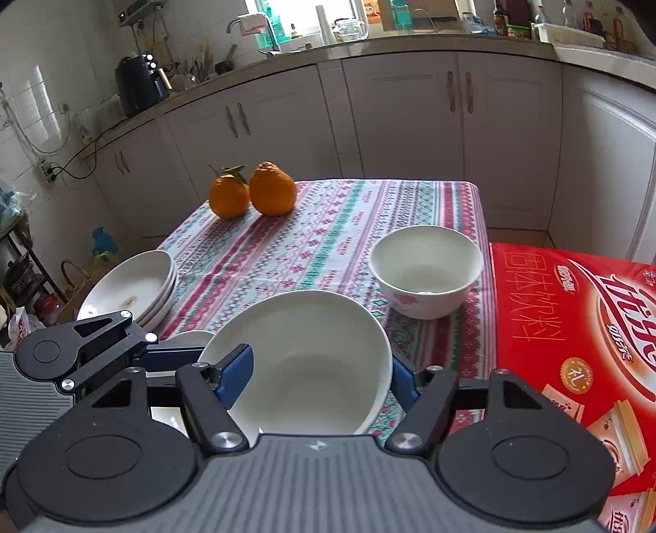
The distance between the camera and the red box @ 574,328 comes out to 23.2 centimeters.
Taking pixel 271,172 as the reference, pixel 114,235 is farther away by 121.7 centimeters.
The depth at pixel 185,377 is 8.8 centimeters.
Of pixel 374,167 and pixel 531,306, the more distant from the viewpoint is pixel 374,167.
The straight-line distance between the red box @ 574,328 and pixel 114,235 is 219.8 centimeters.
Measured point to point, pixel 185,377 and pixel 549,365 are 29.5 centimeters apart.
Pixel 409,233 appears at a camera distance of 31.5 centimeters.
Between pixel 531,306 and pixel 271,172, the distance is 41.2 centimeters.
